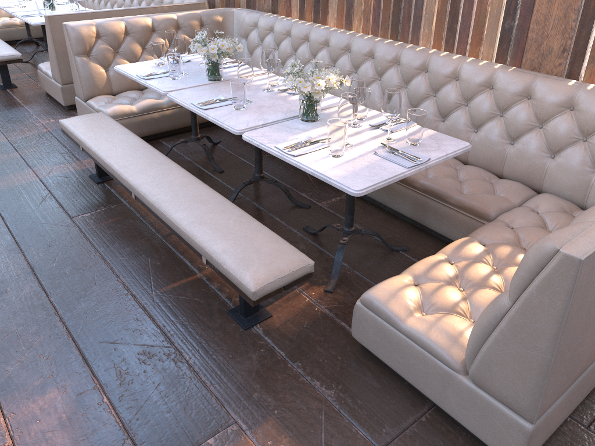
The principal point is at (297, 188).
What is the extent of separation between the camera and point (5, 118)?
458 centimetres

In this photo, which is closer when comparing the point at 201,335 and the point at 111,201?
the point at 201,335

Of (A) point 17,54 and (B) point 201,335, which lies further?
(A) point 17,54

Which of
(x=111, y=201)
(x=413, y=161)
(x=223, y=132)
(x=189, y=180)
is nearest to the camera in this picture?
(x=413, y=161)

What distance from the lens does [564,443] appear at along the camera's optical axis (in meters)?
1.78

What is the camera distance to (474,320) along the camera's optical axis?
1.93 m

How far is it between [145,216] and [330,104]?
4.24 feet

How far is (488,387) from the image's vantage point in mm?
1639

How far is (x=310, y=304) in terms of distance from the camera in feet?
7.90

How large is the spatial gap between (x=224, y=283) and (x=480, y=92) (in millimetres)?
1867

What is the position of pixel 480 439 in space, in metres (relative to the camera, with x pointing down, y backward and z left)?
(0.84, -1.72, -0.61)

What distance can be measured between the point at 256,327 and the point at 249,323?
3 centimetres

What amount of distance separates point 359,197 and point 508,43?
4.26ft

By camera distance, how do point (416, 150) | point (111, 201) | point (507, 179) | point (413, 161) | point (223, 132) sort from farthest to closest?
point (223, 132), point (111, 201), point (507, 179), point (416, 150), point (413, 161)

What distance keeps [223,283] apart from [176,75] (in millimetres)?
1484

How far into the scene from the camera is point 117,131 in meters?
3.26

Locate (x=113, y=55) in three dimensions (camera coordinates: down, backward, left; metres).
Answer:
(-1.10, -4.26, 1.52)

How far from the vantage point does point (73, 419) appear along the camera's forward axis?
72.3 inches

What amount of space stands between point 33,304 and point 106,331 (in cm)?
43

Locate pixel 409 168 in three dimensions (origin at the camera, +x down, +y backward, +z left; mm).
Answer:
(-86, -2177, -474)

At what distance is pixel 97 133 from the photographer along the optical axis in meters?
3.23

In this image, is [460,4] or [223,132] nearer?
[460,4]

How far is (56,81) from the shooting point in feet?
15.7
